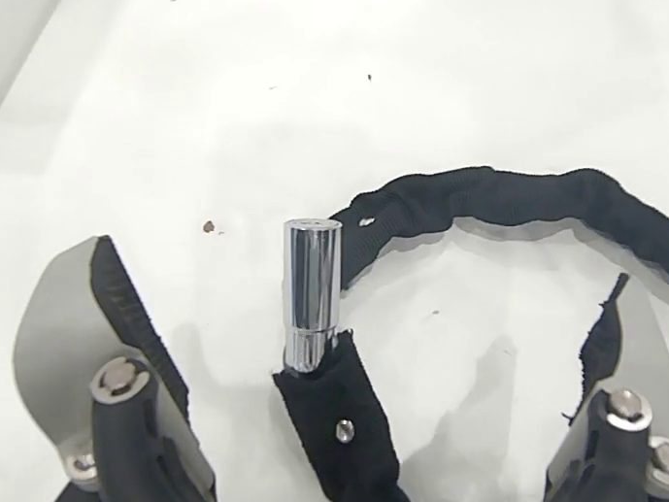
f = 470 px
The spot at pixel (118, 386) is 9.0cm above the table.
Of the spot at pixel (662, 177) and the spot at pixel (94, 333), the spot at pixel (94, 333) is higher.
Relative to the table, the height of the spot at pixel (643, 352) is 8.4cm.
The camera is 17.5cm above the table.
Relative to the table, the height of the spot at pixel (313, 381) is 1.6cm.
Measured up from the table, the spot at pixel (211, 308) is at 0.0cm.
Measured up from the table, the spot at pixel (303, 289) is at 3.1cm.
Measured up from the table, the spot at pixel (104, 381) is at 9.1cm.
